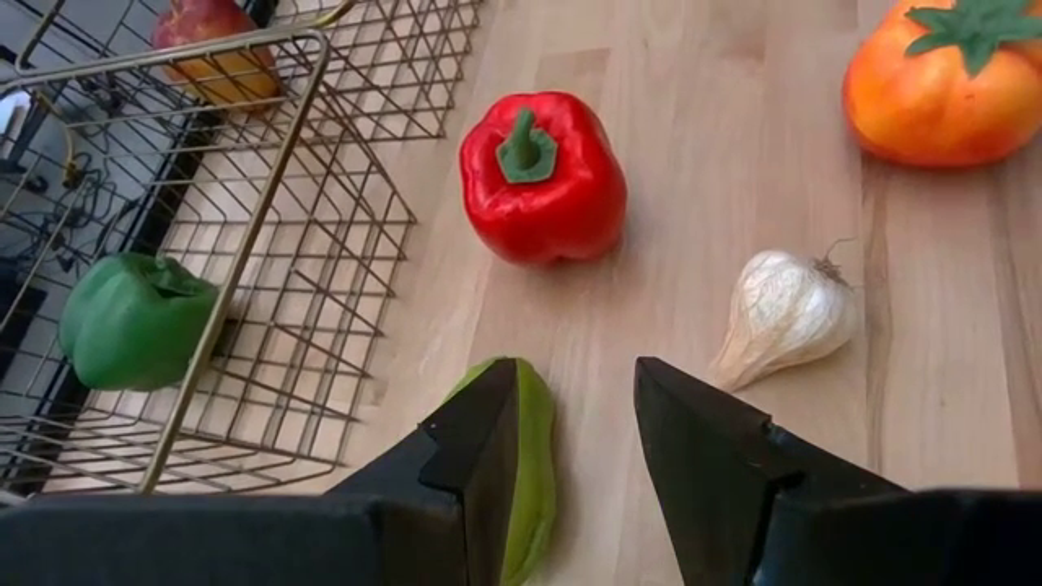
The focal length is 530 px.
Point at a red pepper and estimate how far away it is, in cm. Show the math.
Location: (542, 176)
Endpoints: (535, 94), (550, 261)
Apparent size = √((550 - 535)² + (261 - 94)²) = 168 px
Physical size ≈ 7.6 cm
Distance from the camera = focal length · physical size / apparent size = 530 · 7.6 / 168 = 24.0 cm
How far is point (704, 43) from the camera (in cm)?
31.9
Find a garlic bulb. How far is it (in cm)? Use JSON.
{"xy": [787, 313], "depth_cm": 20.2}
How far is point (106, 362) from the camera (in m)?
0.30
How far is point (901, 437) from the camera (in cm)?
20.7
